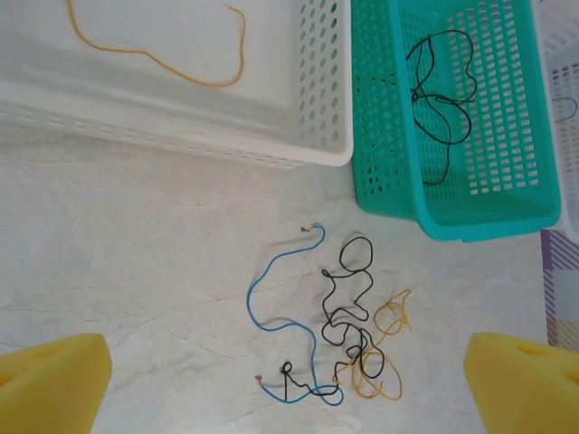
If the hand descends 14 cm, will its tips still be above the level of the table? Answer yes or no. Yes
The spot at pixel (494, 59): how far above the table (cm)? It's 6.4 cm up.
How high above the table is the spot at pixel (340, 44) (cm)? It's 7.6 cm up.
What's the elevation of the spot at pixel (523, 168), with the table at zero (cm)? It's 7.8 cm up.
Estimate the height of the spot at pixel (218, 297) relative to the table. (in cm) Its height is 0.0 cm.
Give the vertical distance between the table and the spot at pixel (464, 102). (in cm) It's 2.4 cm up.
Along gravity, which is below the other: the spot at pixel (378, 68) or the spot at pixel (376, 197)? The spot at pixel (376, 197) is lower.
